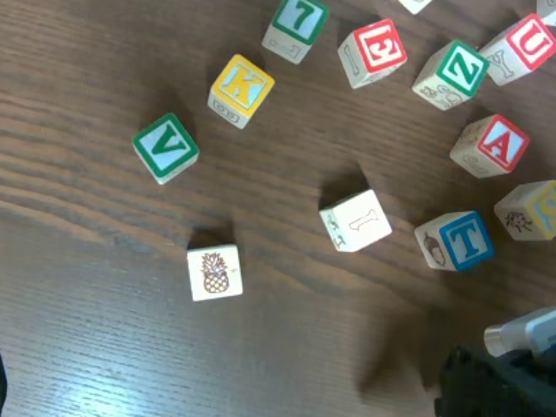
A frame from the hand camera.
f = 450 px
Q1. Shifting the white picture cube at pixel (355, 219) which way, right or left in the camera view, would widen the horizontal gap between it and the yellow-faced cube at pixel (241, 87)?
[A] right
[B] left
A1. [A]

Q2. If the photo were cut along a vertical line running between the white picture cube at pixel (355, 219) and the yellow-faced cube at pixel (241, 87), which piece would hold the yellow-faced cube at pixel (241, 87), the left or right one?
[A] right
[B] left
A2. [B]

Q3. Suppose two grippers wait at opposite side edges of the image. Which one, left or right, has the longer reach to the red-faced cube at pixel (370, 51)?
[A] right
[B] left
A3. [B]

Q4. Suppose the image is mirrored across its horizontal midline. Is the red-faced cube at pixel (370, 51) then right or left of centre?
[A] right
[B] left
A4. [A]

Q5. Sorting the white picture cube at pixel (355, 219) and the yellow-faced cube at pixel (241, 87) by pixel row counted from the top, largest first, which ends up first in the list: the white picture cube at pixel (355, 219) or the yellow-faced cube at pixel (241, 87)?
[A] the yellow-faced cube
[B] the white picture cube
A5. [B]

